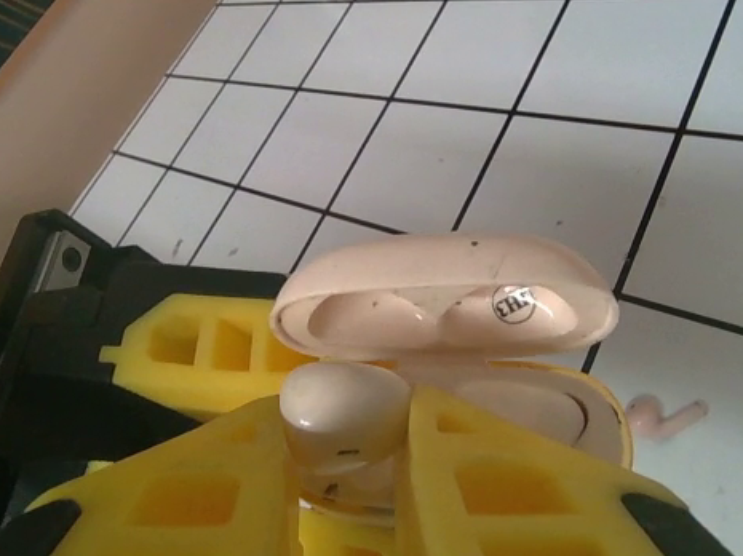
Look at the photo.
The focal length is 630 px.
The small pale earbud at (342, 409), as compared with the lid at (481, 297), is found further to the left in the image.
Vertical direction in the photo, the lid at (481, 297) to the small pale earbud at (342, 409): down.
